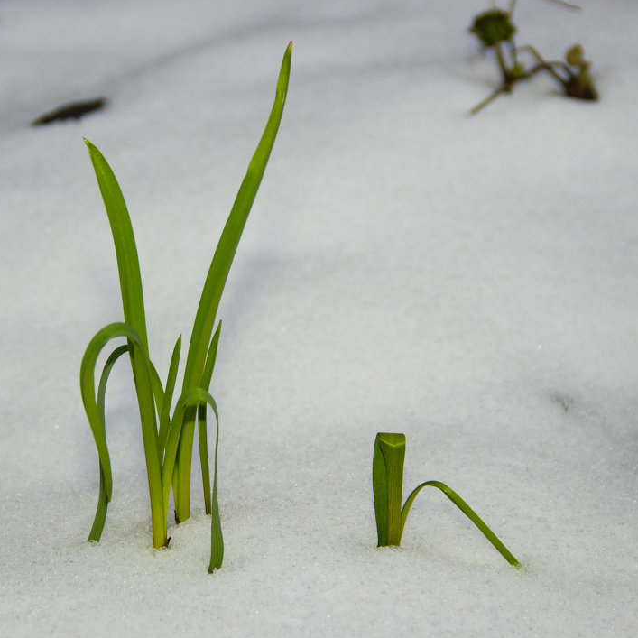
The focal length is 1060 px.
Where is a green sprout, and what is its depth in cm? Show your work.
Location: (198, 363)
Edge pixels: (154, 545), (289, 47)
Apparent size = √((289 − 154)² + (545 − 47)²) = 516 px
Real size ≈ 15.6 cm
Distance from the camera = focal length × real size ÷ apparent size = 1060 × 15.6 ÷ 516 = 32.0 cm
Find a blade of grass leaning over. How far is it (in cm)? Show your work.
Location: (218, 283)
Edge pixels: (176, 520), (290, 42)
Apparent size = √((290 − 176)² + (520 − 42)²) = 491 px
Real size ≈ 14.4 cm
Distance from the camera = focal length × real size ÷ apparent size = 1060 × 14.4 ÷ 491 = 31.1 cm
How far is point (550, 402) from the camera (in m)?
0.426
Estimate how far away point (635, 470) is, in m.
0.390
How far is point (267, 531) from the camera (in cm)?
35.2
